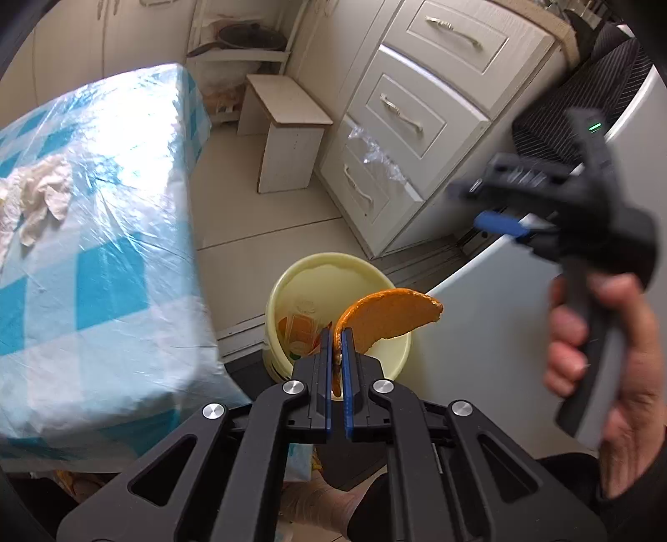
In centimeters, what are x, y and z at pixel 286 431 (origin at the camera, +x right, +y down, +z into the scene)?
(-1.3, 4.6, 6.2)

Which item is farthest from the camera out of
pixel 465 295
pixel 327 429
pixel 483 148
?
pixel 483 148

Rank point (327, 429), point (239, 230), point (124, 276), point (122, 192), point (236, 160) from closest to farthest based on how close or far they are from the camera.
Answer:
1. point (327, 429)
2. point (124, 276)
3. point (122, 192)
4. point (239, 230)
5. point (236, 160)

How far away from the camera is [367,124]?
0.532 meters

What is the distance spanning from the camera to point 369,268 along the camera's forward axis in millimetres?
397

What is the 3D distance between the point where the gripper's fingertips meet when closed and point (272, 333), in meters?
0.182

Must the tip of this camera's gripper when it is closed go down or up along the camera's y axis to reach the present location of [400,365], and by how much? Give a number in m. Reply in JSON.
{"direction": "down", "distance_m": 0.098}

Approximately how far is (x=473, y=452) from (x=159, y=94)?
0.408m

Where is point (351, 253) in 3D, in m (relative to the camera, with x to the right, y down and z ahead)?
(0.055, -0.049, 0.741)

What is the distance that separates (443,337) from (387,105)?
1.493ft

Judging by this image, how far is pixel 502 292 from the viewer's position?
25.8 centimetres

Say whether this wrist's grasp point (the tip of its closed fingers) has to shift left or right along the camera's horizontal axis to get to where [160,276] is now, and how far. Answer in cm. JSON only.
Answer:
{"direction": "left", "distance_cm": 9.7}

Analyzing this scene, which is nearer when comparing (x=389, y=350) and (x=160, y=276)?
(x=160, y=276)

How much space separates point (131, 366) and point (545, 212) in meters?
0.232

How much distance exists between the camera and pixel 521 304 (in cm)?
23.8

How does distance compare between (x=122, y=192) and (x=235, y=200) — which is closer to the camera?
(x=122, y=192)

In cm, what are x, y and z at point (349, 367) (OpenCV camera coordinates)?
(0.6, 3.6, 8.9)

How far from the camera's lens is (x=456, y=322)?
32.8 centimetres

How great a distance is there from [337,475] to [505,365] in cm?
40.7

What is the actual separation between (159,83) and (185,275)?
32.4cm

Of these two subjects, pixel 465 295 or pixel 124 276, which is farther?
pixel 465 295

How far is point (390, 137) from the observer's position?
49.1 centimetres

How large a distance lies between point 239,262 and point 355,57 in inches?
23.72

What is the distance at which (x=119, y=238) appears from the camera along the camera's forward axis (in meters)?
0.122

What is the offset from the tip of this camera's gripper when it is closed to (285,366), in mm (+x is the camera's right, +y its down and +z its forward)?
(-54, 77, 150)

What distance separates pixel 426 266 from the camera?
0.819 meters

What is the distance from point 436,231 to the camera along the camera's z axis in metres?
0.716
